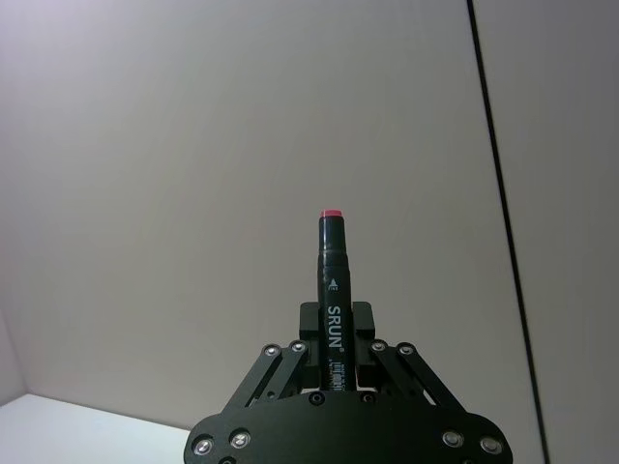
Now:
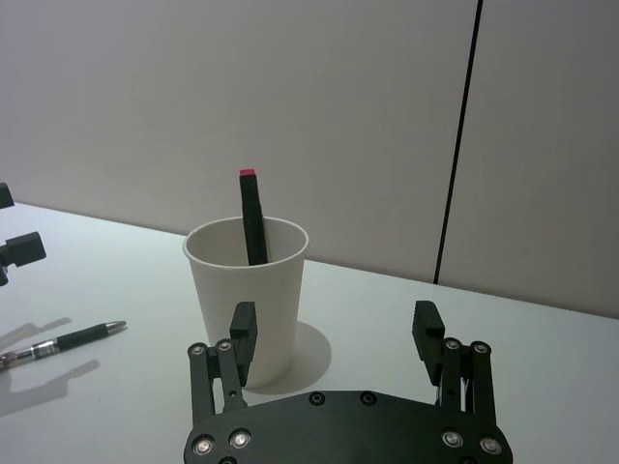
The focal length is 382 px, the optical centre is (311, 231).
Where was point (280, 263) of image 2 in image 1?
out of view
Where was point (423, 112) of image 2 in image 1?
[468, 291]
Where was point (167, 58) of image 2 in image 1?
[201, 267]
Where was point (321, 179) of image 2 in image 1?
hidden
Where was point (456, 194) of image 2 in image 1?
[541, 384]
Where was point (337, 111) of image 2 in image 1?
[371, 300]
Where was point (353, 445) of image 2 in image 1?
on the gripper
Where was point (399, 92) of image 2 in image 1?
[435, 273]
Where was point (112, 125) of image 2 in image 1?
[162, 330]
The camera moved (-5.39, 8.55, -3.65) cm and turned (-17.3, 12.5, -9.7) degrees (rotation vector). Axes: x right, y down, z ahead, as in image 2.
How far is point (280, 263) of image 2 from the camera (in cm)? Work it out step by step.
Same point in image 1: out of view, so can't triangulate
Depth by eye ~ 24.2 cm
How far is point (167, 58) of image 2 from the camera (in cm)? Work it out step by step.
Same point in image 1: (201, 267)
Lens distortion: small
With the camera's turn undone = (201, 267) rotated by (17.3, -12.5, 9.7) degrees = (104, 119)
Shift in x = 104 - 167 = -63 px
Pixels from centre = 104 - 311 = -207 px
Depth = (focal length * move right - pixels from centre * move ahead) / shift = (382 * (-5.39) - (-207) * (-3.65)) / (-63) = (-2058.98 - 755.55) / (-63) = -2814.53 / (-63) = 44.7 cm
